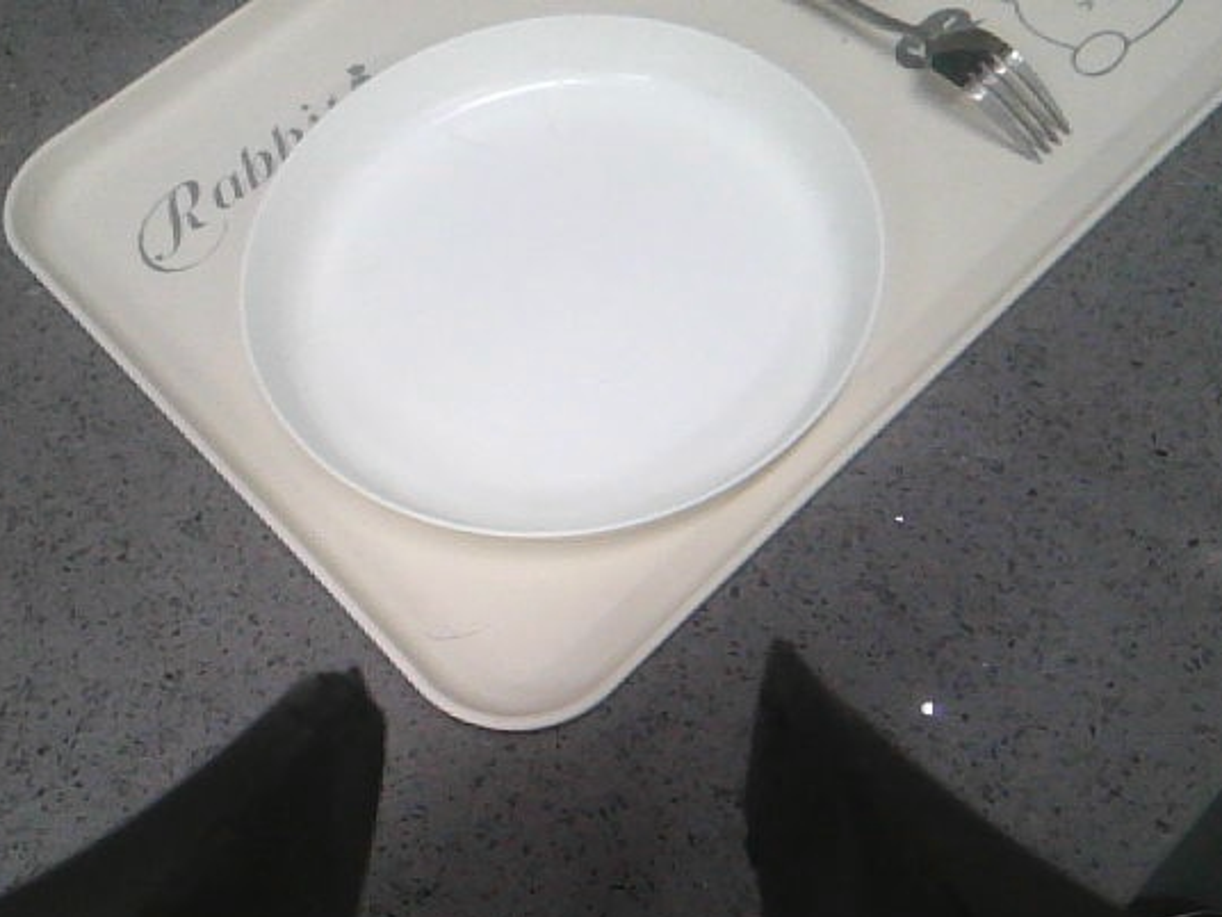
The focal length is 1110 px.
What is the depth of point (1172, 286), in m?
0.318
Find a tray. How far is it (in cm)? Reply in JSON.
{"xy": [131, 211], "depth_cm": 37.4}
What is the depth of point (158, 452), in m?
0.330
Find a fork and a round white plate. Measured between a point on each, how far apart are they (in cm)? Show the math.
Fork: pixel (944, 44), depth ≈ 35.1 cm
Round white plate: pixel (566, 268), depth ≈ 34.1 cm
Offset in the image plane ≈ 13.8 cm
Depth offset = 35.1 − 34.1 = 1.0 cm
Straight-line distance = √(offset in the image plane² + depth offset²) = √(13.8² + 1.0²) = 13.8 cm
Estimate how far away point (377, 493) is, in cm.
30.1
